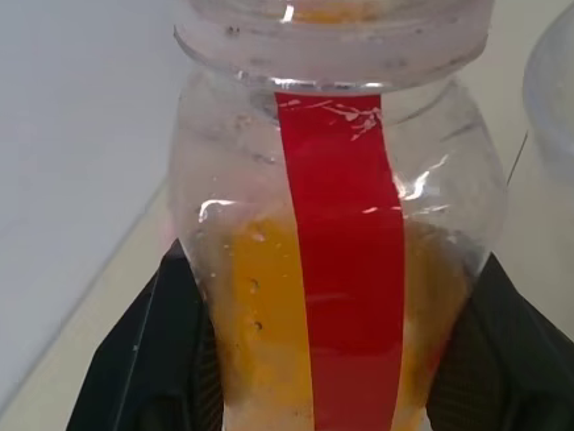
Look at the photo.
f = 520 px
I need to know: is the spot at pixel (352, 291) over 0.08 m from the camera?

nope

I need to know: is the spot at pixel (374, 316) over 0.03 m from the camera?

yep

I need to know: is the spot at pixel (340, 389) over 0.2 m from the camera?

nope

I need to know: is the spot at pixel (15, 248) over 0.4 m from the camera?

yep

I need to know: is the spot at pixel (286, 356) over 0.035 m from the camera?

yep

I need to know: is the spot at pixel (345, 377) over 0.03 m from the camera?

yep

